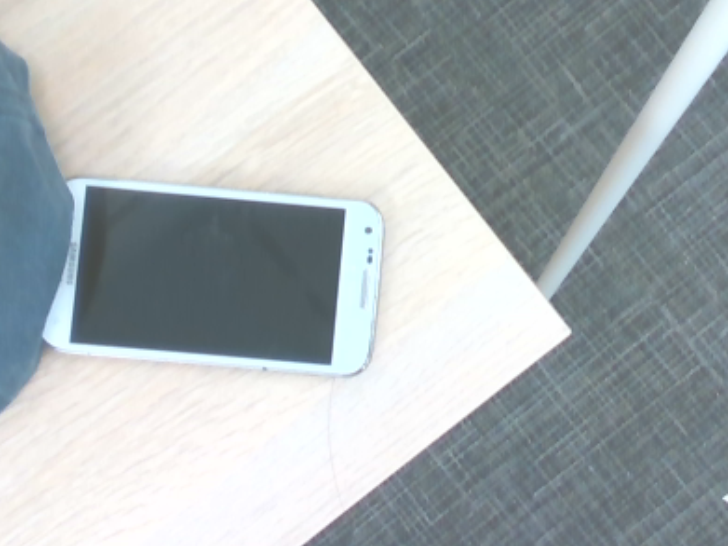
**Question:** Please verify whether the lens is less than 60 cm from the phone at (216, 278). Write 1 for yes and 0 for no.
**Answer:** 1

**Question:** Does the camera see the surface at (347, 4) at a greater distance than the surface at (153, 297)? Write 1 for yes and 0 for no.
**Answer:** 1

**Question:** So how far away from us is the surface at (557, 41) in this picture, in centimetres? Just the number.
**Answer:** 115.1

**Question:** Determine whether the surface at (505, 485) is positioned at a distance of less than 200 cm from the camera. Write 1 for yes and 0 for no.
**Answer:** 1

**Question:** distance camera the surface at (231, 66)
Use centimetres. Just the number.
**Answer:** 44.0

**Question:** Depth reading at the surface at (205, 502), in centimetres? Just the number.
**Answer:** 43.9

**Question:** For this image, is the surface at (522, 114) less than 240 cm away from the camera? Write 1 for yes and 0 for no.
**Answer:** 1

